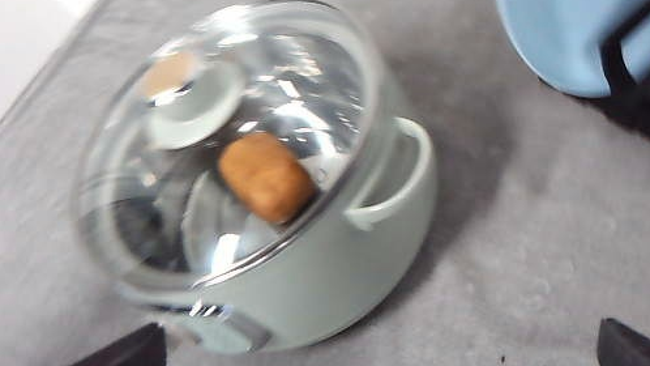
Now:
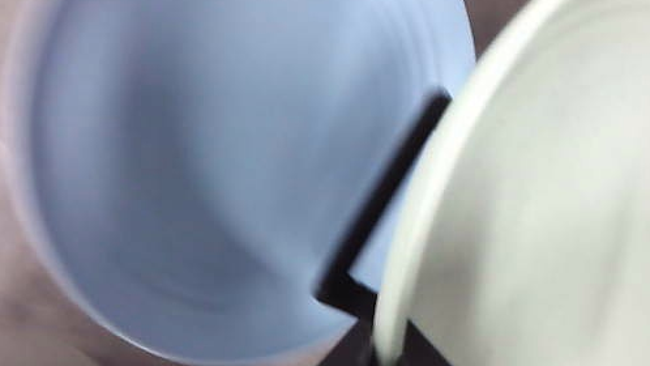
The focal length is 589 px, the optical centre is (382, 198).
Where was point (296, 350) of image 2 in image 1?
[565, 88]
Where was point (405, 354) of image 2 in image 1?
on the gripper
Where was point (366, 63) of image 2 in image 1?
out of view
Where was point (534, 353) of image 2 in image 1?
out of view
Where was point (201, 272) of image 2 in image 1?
[535, 7]
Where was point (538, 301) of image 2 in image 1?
out of view
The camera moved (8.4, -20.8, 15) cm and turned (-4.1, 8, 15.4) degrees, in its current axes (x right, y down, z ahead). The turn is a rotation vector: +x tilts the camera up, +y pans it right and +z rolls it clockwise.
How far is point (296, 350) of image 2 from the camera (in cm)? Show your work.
Match in image 1: (565, 88)
Lens distortion: small
Without the rotation = (565, 88) rotated by (4.1, -8, -15.4) degrees = (441, 14)
Disparity in y = 14 - 350 = -336 px
Pixels from centre = 14 - 198 = -184 px
Depth = (focal length * move down - pixels from centre * move ahead) / disparity = (589 * (-20.8) - (-184) * 15) / (-336) = (-12251.2 - (-2760)) / (-336) = -9491.2 / (-336) = 28.2 cm
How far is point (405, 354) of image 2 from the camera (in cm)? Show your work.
Match in image 1: it moves with the camera, so can't triangulate
Depth: about 9.7 cm
